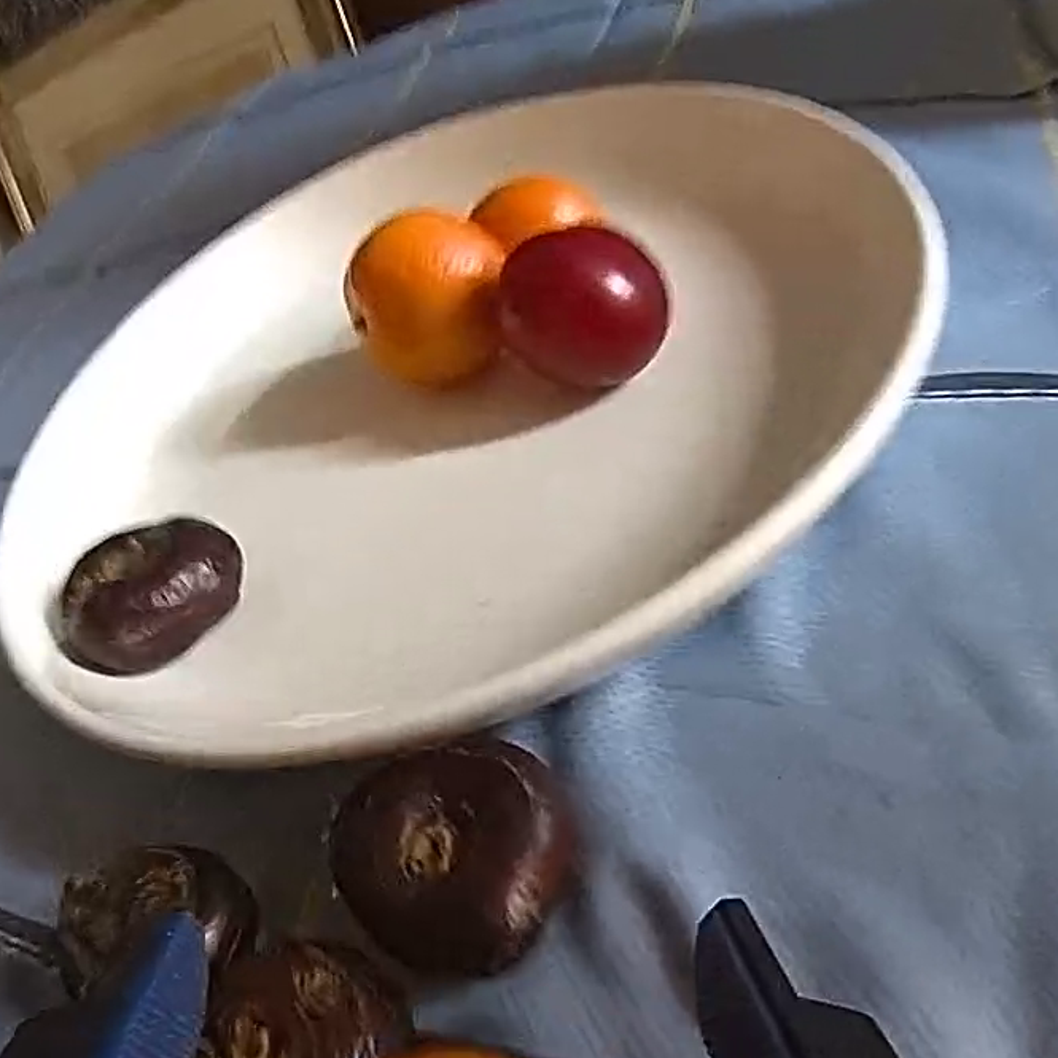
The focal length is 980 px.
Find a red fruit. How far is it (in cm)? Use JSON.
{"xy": [584, 301], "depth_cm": 20.5}
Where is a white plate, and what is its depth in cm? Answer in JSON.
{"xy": [451, 559], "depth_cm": 21.8}
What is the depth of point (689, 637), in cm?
18.7
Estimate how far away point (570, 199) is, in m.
0.242
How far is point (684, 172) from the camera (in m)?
0.263
